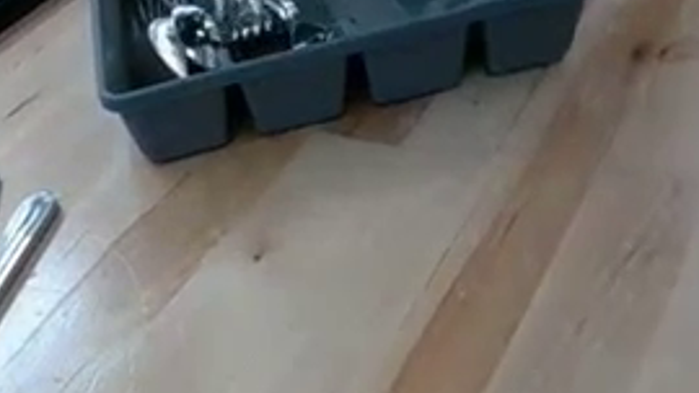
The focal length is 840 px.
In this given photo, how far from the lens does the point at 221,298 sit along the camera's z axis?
1.084 feet

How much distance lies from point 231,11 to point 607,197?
0.253 metres

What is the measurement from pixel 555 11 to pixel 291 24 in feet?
0.481

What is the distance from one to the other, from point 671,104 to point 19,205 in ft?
1.003

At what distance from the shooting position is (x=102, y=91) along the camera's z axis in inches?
14.89

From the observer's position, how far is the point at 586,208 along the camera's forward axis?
0.350 metres

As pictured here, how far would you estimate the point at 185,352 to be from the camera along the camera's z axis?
0.309 m

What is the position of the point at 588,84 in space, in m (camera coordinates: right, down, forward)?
(0.110, -0.051, 0.420)

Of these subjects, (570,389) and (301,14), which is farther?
(301,14)

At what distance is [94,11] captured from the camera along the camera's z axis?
1.482ft

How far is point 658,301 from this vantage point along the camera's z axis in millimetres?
306

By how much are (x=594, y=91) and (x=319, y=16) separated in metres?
0.166

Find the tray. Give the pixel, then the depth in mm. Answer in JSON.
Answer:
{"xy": [451, 27], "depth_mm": 401}

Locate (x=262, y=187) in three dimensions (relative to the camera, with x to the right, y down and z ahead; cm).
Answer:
(-4.1, -0.4, 38.6)

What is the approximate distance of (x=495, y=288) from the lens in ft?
1.048

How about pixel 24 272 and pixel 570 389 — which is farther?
pixel 24 272

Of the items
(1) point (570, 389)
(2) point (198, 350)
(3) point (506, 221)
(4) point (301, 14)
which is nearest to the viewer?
(1) point (570, 389)

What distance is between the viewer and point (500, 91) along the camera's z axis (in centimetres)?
42.4
